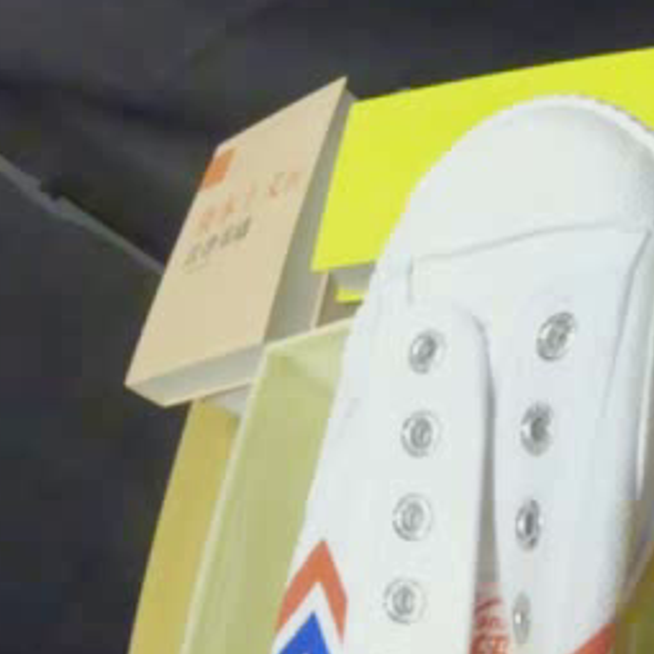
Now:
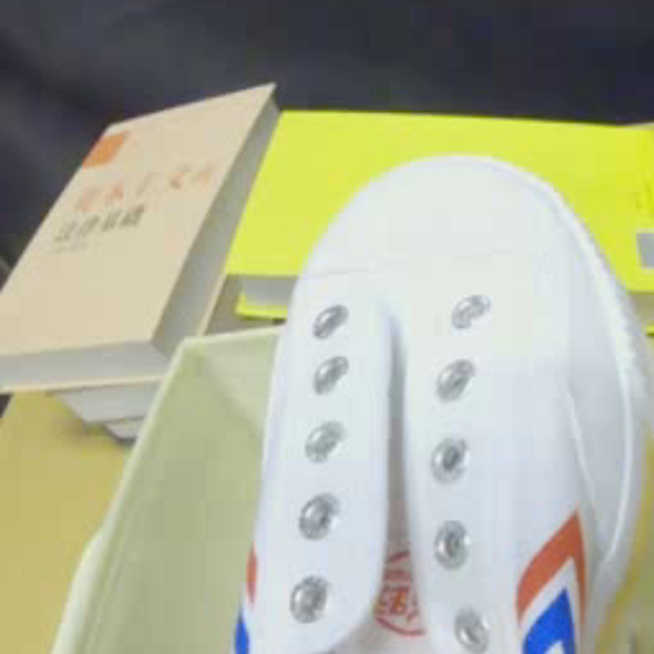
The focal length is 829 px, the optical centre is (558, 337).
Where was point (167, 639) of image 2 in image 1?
[294, 591]
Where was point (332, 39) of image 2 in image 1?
[402, 17]
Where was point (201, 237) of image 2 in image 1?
[294, 239]
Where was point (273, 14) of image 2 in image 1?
[340, 7]
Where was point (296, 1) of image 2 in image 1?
out of view
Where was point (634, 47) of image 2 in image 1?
out of view
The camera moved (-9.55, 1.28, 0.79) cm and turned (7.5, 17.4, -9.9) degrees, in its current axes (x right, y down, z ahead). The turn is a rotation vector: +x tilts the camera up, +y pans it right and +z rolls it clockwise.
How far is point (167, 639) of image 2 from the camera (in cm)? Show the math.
In image 1: (294, 591)
Lens distortion: too large to triangulate
Estimated depth ≈ 27.3 cm
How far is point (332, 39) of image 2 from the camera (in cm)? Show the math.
In image 1: (402, 17)
Lens distortion: too large to triangulate
Estimated depth ≈ 64.3 cm
